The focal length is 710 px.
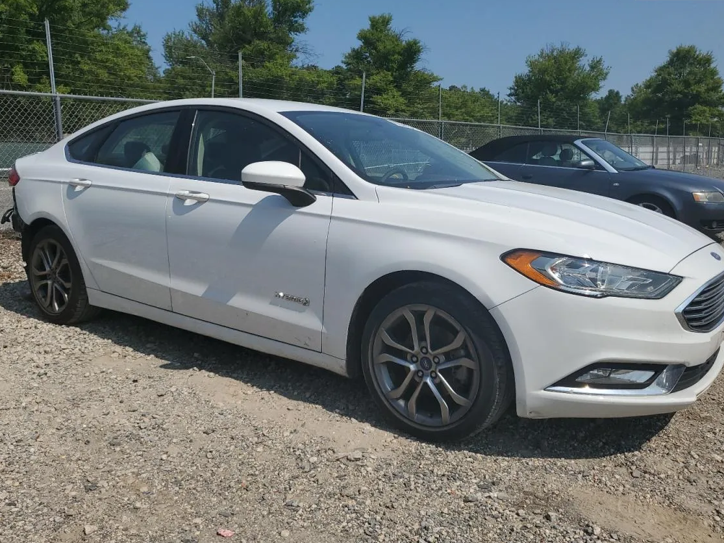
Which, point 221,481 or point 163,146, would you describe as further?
point 163,146

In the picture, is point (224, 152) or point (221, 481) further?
point (224, 152)

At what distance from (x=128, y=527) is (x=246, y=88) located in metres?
19.2

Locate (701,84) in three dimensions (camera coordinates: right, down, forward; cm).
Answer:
(2953, -1623, 6115)

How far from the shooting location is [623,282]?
9.29ft

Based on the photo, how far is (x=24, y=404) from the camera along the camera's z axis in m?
3.62

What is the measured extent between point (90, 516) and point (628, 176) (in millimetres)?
8445

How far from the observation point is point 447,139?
17.1 meters

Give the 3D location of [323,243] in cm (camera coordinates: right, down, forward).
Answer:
(-19, -13, 341)

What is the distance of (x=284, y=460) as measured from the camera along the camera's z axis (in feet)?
9.95

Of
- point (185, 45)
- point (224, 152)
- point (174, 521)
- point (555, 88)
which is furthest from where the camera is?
point (555, 88)

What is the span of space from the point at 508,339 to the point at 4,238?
6832 millimetres

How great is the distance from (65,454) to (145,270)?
4.57 feet

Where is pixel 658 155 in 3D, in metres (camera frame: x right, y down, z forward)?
(12.32, -4.81, 29.20)

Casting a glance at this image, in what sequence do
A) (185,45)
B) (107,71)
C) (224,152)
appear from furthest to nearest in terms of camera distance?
(185,45) → (107,71) → (224,152)

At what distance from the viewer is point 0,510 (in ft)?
8.66

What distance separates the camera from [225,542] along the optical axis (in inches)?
96.3

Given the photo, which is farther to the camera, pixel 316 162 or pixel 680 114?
pixel 680 114

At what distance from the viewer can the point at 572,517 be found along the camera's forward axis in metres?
2.60

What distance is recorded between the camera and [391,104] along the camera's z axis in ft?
83.2

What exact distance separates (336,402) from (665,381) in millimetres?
1598

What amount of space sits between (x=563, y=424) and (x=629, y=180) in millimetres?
6754

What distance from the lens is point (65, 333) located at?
4750mm
